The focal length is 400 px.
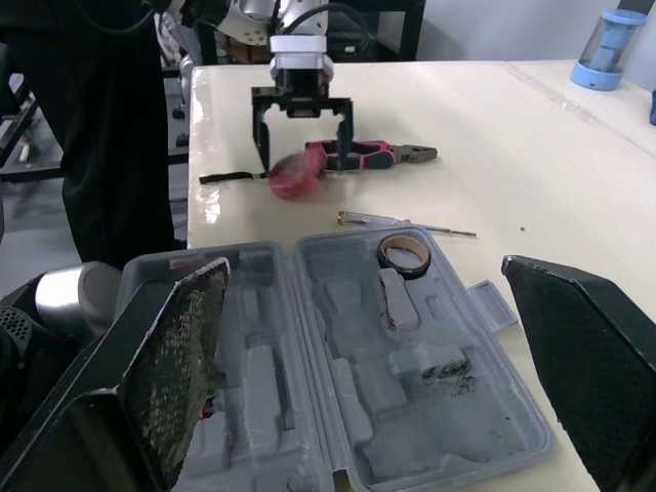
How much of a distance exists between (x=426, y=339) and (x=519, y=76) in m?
0.642

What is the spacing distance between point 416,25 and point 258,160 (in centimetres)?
92.5

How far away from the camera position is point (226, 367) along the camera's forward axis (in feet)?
0.833

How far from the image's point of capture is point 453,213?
1.303ft

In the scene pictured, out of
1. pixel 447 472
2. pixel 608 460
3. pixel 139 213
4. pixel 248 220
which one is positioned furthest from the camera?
pixel 139 213

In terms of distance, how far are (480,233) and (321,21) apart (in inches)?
9.82

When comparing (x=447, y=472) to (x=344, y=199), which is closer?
(x=447, y=472)

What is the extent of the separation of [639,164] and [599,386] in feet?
1.858

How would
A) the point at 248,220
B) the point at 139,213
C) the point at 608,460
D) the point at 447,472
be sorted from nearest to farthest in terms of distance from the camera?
the point at 608,460, the point at 447,472, the point at 248,220, the point at 139,213

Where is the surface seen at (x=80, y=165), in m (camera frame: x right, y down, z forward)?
(-0.487, -0.159, 0.792)

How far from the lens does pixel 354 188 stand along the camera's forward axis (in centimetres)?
42.3

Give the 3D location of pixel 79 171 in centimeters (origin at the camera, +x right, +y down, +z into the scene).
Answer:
(-49.3, -14.8, 79.8)

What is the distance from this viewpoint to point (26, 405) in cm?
27.3

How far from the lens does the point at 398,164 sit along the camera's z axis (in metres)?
0.460

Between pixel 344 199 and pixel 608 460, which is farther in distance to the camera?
pixel 344 199

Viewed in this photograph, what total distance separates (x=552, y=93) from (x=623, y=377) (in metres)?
0.742

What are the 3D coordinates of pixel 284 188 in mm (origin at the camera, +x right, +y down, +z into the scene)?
(-42, -57, 395)

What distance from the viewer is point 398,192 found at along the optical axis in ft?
1.381

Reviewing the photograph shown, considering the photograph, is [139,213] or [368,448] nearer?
[368,448]

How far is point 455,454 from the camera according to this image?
22.1 centimetres

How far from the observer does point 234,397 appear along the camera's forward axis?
23.8 cm

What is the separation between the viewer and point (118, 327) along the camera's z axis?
2.49 inches

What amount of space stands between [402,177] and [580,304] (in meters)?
0.382
